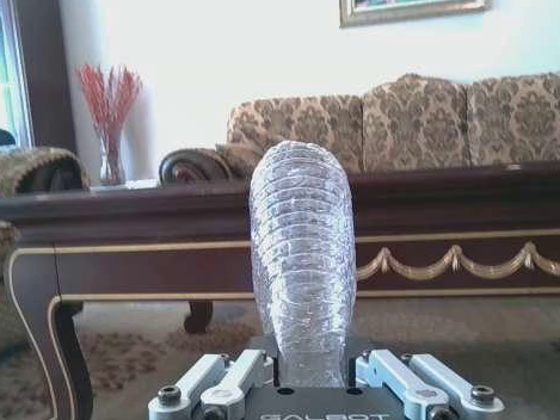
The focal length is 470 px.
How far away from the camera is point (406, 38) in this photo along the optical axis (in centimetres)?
266.2

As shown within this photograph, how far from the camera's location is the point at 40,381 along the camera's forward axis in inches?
48.97

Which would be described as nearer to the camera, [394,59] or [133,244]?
[133,244]

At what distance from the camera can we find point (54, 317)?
89.2cm

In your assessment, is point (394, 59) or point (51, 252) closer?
point (51, 252)

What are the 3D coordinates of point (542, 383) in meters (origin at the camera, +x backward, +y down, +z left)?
(-1.035, 0.400, -0.604)

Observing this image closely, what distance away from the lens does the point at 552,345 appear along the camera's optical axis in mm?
1256

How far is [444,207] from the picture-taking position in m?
0.72

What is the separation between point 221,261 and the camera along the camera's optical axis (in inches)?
31.75

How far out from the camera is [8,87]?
2.81 m

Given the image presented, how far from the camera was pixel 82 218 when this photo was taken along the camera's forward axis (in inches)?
33.18

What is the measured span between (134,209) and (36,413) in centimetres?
61.8

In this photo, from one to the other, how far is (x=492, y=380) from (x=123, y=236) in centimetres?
88.4

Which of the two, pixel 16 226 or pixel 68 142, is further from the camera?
pixel 68 142

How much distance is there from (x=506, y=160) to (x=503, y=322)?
103.3 cm

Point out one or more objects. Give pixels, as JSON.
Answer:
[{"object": "clear ribbed plastic bottle", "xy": [302, 260]}]

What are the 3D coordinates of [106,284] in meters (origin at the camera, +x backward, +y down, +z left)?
(-0.858, 0.138, 0.320)

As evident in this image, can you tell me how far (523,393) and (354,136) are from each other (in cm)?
167.3
